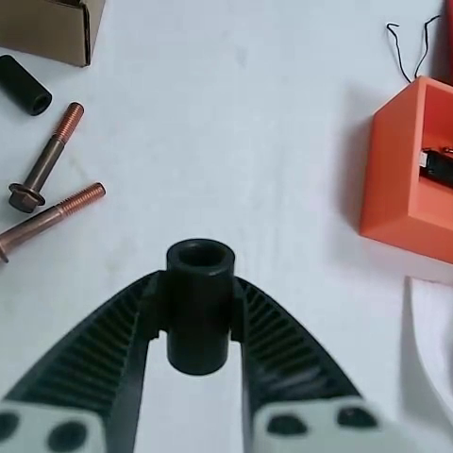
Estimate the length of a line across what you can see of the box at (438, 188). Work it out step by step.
Actual size ≈ 11.4 cm
Edge pixels: (431, 256), (449, 86)
Apparent size = √((449 - 431)² + (256 - 86)²) = 171 px
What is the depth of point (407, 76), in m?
0.338
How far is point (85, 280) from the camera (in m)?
0.242
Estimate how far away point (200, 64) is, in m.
0.299
